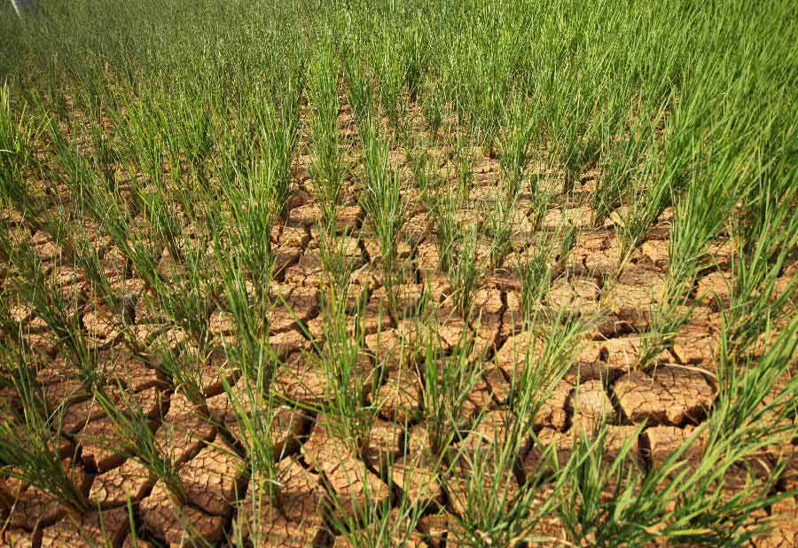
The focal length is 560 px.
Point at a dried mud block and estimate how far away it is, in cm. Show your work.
Location: (567, 447)
Endpoints: (524, 457), (637, 439)
Size in the image = √((637 − 524)² + (457 − 439)²) = 114 px
Physical size ≈ 19.7 cm
Distance from the camera = focal length × physical size ÷ size in the image = 560 × 19.7 ÷ 114 = 96.8 cm
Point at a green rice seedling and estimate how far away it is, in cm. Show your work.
Location: (510, 442)
Endpoints: (481, 542), (561, 318)
Size in the image = √((561 − 481)² + (542 − 318)²) = 238 px
Physical size ≈ 35.7 cm
Distance from the camera = focal length × physical size ÷ size in the image = 560 × 35.7 ÷ 238 = 84.0 cm
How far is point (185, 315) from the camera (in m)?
1.16
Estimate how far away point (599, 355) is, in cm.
114.2
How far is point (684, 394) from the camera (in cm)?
104.8
